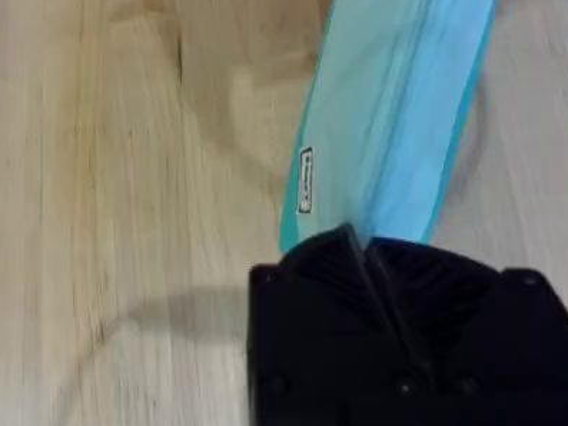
| the point at (242,97) depth estimate | 12.7 inches |
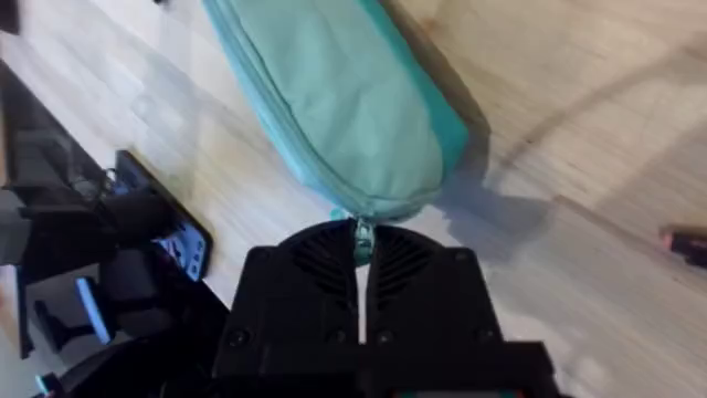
| the point at (148,265) depth estimate | 60.2 inches |
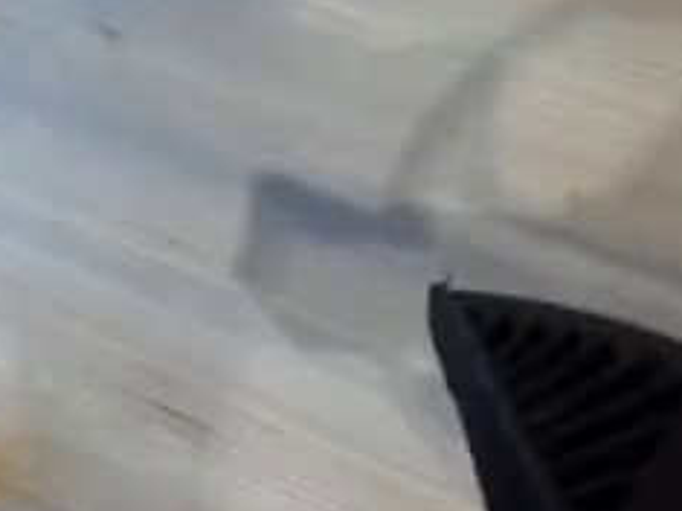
| the point at (457,42) depth estimate | 13.1 inches |
